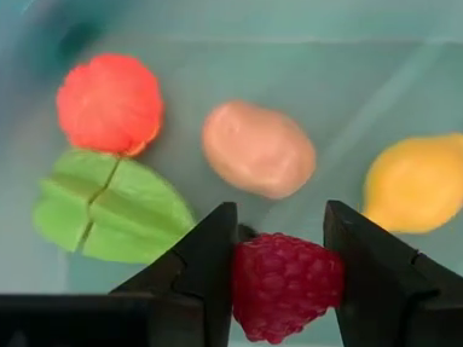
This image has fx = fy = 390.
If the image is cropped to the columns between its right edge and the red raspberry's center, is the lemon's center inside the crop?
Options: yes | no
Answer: yes
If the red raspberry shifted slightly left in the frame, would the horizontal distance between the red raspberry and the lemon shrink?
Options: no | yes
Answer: no
